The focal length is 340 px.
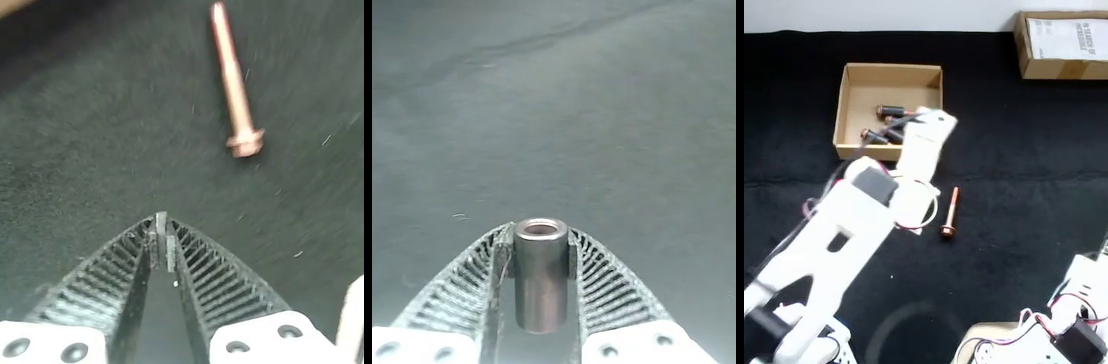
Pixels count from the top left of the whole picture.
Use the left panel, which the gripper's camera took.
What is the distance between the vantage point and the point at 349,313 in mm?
219

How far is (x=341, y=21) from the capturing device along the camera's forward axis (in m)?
0.181

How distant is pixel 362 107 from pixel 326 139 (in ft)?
0.088

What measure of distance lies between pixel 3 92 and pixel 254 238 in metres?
0.159

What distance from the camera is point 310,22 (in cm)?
18.0

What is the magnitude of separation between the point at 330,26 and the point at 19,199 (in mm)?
191

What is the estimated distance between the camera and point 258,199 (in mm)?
200

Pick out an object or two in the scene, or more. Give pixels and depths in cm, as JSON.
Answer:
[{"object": "bolt", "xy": [231, 85], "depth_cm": 18.4}, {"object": "black mat", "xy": [64, 136], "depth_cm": 18.5}]

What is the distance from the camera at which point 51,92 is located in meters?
0.181

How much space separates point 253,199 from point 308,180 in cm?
3.4

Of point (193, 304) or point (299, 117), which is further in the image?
point (299, 117)

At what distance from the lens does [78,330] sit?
7.7 cm

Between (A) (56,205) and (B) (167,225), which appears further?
(A) (56,205)

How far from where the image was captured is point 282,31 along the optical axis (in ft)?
0.592

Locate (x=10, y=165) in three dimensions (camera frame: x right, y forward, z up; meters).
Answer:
(-0.091, 0.187, 0.009)

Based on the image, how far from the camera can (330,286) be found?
0.700 ft

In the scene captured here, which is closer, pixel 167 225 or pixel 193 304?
pixel 193 304

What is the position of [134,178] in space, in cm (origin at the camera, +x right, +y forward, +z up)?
(-2.6, 19.3, 0.2)
